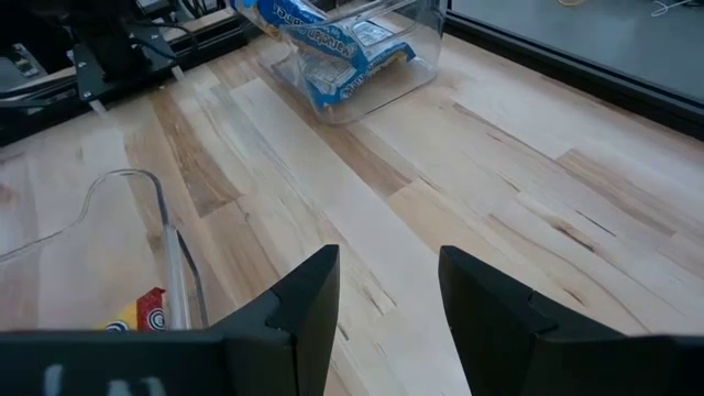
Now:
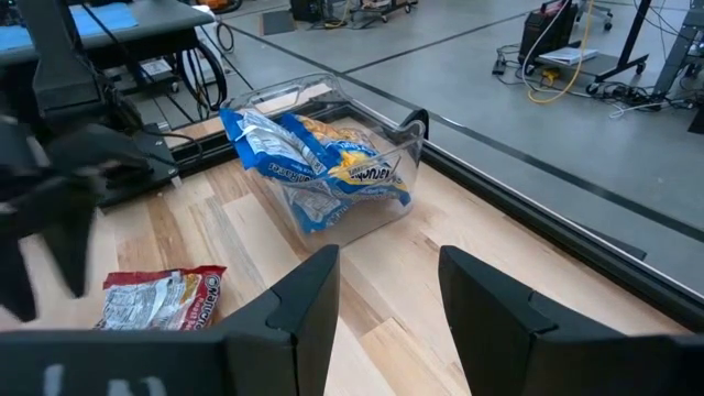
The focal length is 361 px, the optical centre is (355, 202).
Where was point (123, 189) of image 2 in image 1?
[121, 81]
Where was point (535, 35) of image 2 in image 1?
out of view
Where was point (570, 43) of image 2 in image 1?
out of view
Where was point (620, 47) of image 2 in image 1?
out of view
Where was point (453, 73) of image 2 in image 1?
out of view
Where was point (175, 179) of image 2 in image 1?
[176, 71]
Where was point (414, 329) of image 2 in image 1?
[445, 186]
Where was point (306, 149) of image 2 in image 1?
out of view
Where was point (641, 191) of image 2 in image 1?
hidden
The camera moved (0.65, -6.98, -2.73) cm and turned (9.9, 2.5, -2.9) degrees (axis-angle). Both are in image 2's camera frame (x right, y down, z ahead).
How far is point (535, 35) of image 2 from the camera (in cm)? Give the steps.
Same point in image 1: out of view, so can't triangulate
Estimated depth ≈ 267.9 cm
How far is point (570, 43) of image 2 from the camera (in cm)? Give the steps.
Same point in image 1: out of view, so can't triangulate
Estimated depth ≈ 292.6 cm
